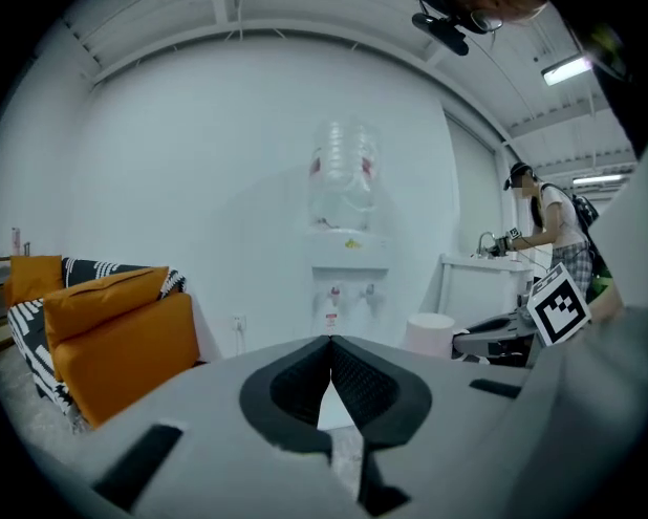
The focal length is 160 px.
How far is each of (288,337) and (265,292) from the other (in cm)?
28.6

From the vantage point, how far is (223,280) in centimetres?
73.7

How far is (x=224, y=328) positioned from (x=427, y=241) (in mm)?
1359

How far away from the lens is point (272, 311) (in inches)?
31.16

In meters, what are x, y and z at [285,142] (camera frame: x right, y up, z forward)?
(-0.215, 0.650, 0.747)

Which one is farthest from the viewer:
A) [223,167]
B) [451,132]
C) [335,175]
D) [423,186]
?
[451,132]

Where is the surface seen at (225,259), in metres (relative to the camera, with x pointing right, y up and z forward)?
(-0.497, 0.000, 0.732)

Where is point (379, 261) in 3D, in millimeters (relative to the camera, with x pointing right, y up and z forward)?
(170, -7, 472)

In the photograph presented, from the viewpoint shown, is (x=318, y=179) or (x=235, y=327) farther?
(x=235, y=327)

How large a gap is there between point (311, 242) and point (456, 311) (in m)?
1.118

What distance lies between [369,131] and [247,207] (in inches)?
25.67

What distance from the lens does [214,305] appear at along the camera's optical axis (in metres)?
0.735

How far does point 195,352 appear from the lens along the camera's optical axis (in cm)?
68.9

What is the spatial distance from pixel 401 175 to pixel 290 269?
89.9 centimetres

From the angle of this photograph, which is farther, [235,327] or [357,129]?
[235,327]

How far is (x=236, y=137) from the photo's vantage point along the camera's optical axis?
69.3 cm

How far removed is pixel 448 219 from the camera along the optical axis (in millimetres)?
993

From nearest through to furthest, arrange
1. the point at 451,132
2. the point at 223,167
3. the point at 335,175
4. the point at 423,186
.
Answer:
1. the point at 335,175
2. the point at 223,167
3. the point at 423,186
4. the point at 451,132

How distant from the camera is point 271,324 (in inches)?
31.29

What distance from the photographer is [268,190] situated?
75.1 cm

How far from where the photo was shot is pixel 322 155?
51.0 cm

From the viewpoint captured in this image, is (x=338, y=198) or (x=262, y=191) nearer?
(x=338, y=198)

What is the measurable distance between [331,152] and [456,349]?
2.100 feet
